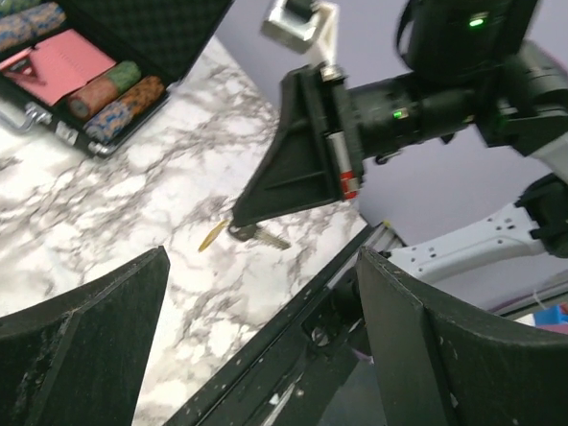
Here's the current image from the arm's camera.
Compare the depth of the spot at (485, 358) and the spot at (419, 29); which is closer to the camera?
the spot at (485, 358)
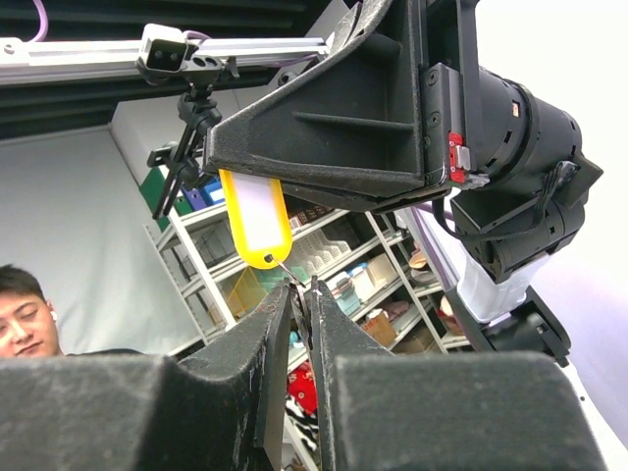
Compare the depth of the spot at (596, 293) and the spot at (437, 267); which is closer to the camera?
the spot at (596, 293)
